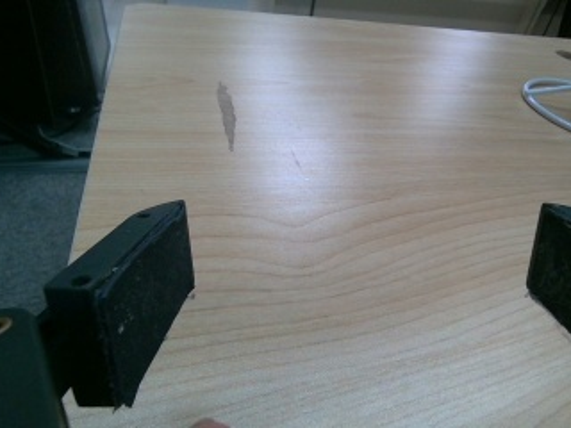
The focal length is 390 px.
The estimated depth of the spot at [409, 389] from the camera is 127mm.
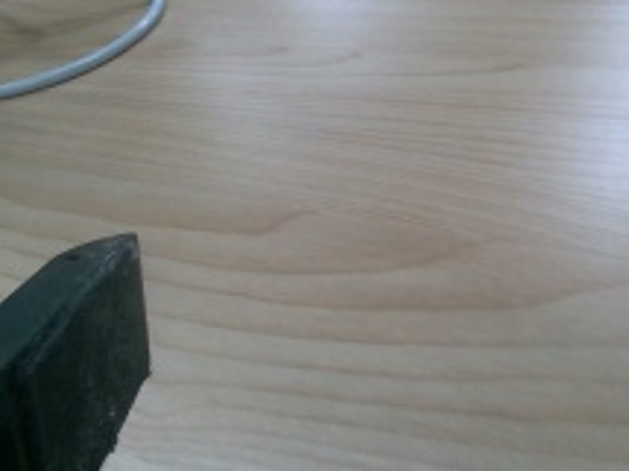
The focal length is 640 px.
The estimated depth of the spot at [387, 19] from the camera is 280mm.
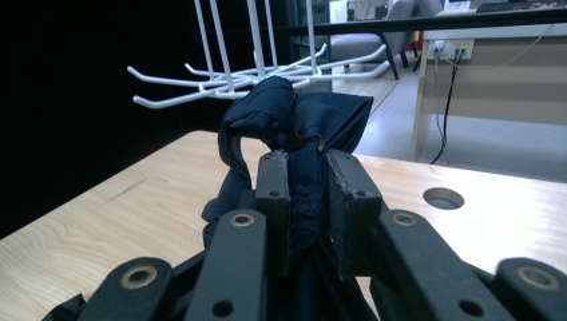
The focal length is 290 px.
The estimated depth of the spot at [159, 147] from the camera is 1375mm.
